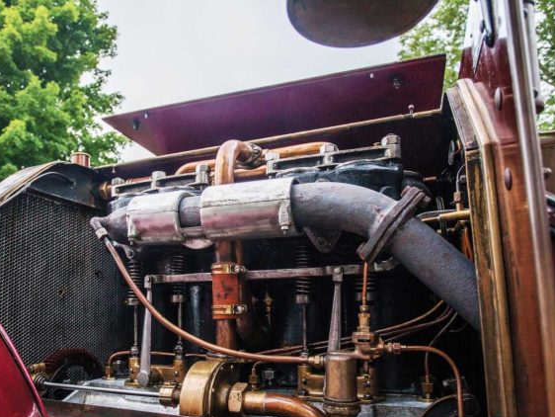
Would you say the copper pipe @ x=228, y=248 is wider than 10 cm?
no
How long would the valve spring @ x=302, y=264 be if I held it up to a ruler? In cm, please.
9.2
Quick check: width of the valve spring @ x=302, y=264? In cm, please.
3.2
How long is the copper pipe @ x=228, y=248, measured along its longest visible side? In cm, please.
36.9
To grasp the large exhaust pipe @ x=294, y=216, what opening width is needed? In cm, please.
8.2
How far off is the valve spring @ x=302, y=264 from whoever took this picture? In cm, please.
93.6
